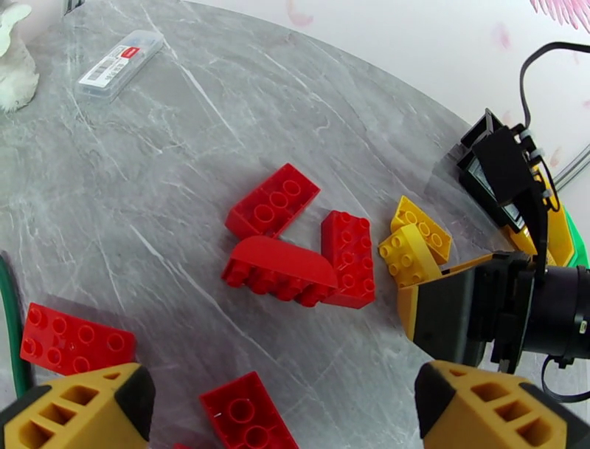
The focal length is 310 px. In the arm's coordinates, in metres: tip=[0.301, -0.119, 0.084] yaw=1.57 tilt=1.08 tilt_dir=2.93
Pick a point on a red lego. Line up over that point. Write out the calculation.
Red lego: at (243, 413)
Going straight down, the gripper lands at: (246, 389)
Gap right in the picture ≈ -0.001 m
Gap up in the picture ≈ -0.013 m
Picture right, in the arm's axes = (cos(yaw), sin(yaw)) = (cos(1.57), sin(1.57)) = (0.001, 1.000)
Picture up, in the arm's axes = (-sin(yaw), cos(yaw)) = (-1.000, 0.001)
Move = gap right × picture right + gap up × picture up = -0.001 × (0.001, 1.000) + (-0.013) × (-1.000, 0.001) = (0.013, -0.001) m
Goal = tip + move = (0.301, -0.119) + (0.013, -0.001) = (0.314, -0.120) m
Distance to move = √(0.013² + (-0.001)²) = 0.013 m
Already lined up (within 0.02 m)? 0.013 < 0.02, so yes
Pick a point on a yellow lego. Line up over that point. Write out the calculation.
Yellow lego: at (408, 214)
Going straight down, the gripper lands at: (246, 389)
Gap right in the picture ≈ 0.133 m
Gap up in the picture ≈ 0.139 m
Picture right, in the arm's axes = (cos(yaw), sin(yaw)) = (cos(1.57), sin(1.57)) = (0.001, 1.000)
Picture up, in the arm's axes = (-sin(yaw), cos(yaw)) = (-1.000, 0.001)
Move = gap right × picture right + gap up × picture up = 0.133 × (0.001, 1.000) + 0.139 × (-1.000, 0.001) = (-0.139, 0.133) m
Goal = tip + move = (0.301, -0.119) + (-0.139, 0.133) = (0.162, 0.014) m
Distance to move = √((-0.139)² + 0.133²) = 0.192 m
Already lined up (within 0.02 m)? 0.192 ≥ 0.02, so no
